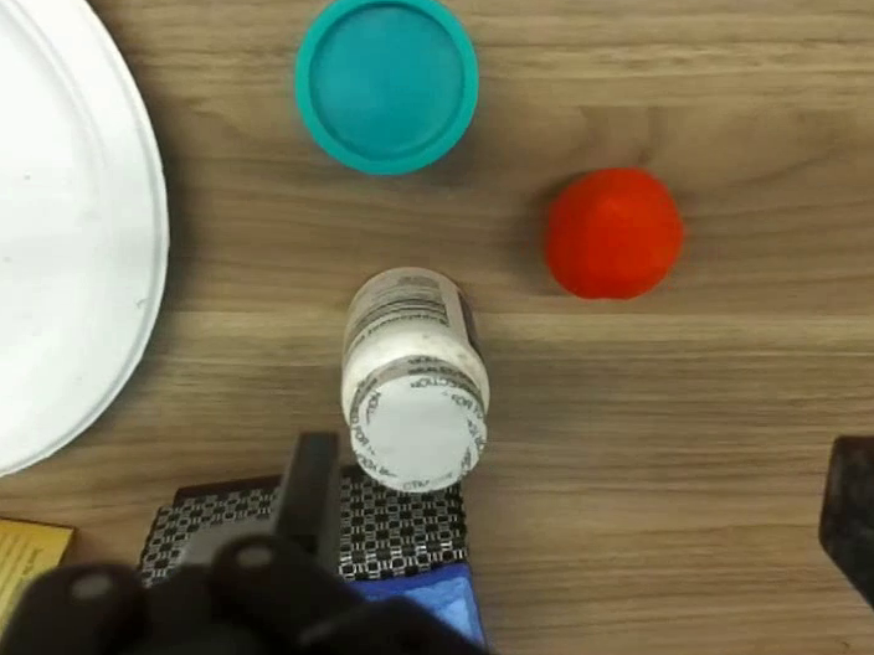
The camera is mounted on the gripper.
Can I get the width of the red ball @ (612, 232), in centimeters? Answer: 4.4cm
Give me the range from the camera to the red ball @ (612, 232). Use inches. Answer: 11.1in
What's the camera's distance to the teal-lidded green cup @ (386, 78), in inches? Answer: 9.9in
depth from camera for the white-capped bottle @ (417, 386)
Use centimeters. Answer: 25.1cm
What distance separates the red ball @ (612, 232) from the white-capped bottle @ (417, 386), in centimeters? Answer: 8.2cm
